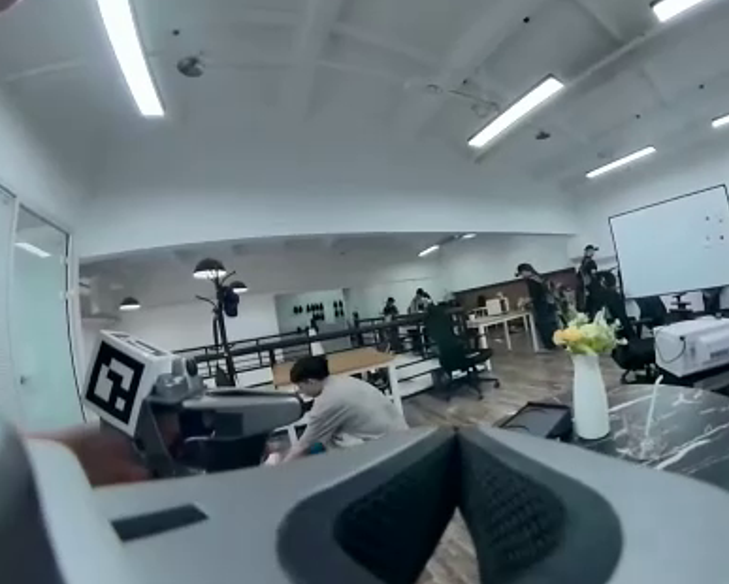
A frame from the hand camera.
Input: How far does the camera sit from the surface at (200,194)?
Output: around 3.11 metres
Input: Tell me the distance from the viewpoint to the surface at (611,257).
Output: around 4.11 metres
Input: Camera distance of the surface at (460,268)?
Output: around 5.54 metres
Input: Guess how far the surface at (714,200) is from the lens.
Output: around 1.13 metres
